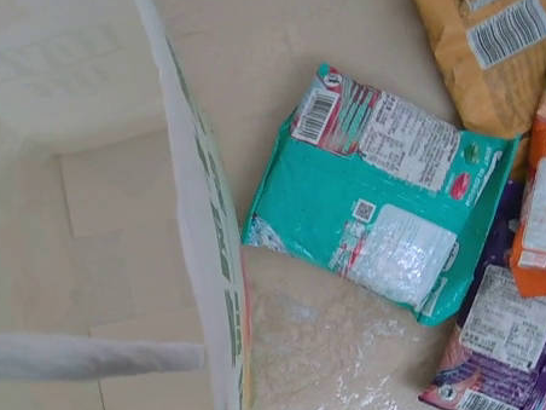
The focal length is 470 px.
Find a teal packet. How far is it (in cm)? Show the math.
Position in the image: (377, 192)
Endpoints: (273, 153), (484, 236)
Size in the image = √((484 − 273)² + (236 − 153)²) = 227 px
Real size ≈ 14.9 cm
Distance from the camera = focal length × real size ÷ size in the image = 470 × 14.9 ÷ 227 = 30.9 cm
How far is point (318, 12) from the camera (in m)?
0.339
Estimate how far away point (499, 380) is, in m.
0.306
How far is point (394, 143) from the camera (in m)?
0.305
